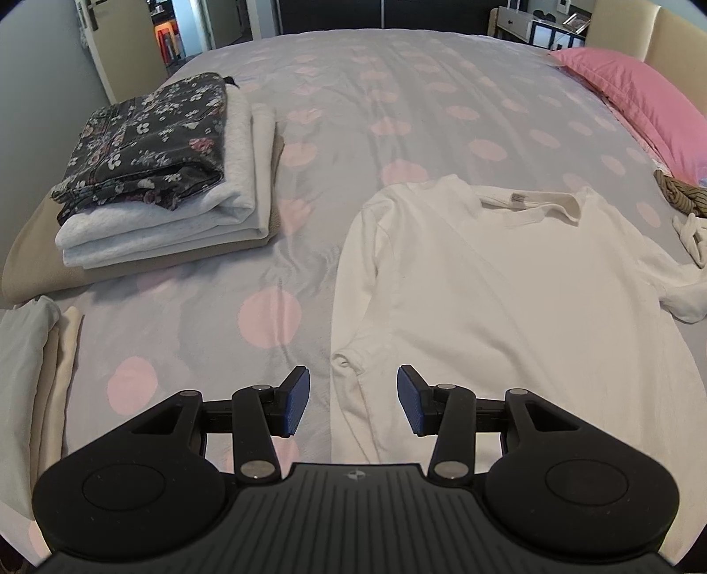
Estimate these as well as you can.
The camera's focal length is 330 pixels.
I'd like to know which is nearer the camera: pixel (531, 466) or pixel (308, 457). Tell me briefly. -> Pretty sure it's pixel (531, 466).
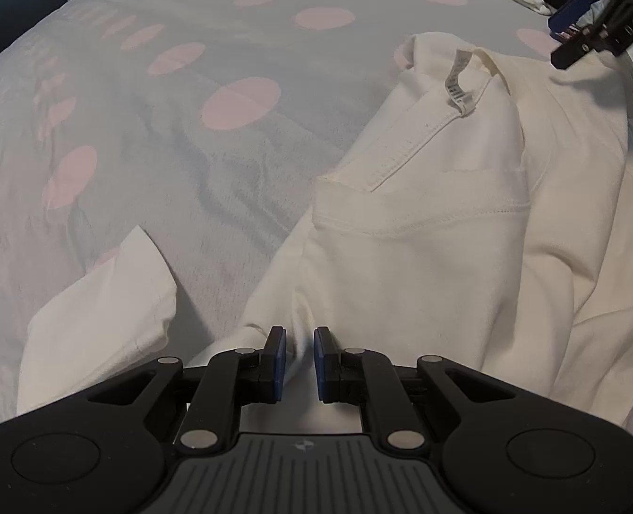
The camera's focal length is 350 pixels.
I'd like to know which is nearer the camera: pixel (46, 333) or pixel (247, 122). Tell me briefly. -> Pretty sure it's pixel (46, 333).
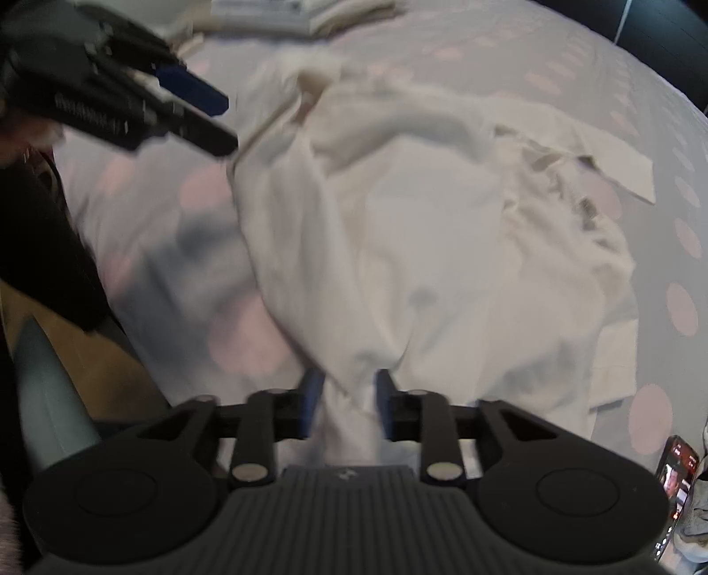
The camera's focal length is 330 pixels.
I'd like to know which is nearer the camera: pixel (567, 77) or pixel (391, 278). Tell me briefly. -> Pretty sure it's pixel (391, 278).
